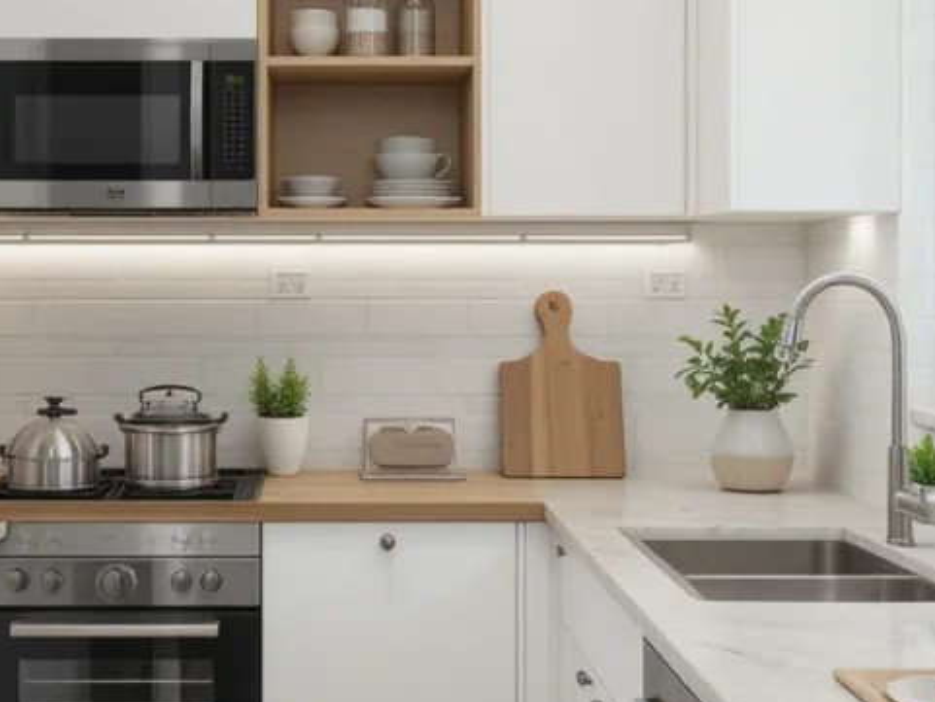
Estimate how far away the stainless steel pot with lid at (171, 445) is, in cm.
328.7
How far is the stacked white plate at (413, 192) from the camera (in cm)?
339.3
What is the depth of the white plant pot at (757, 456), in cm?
326.4
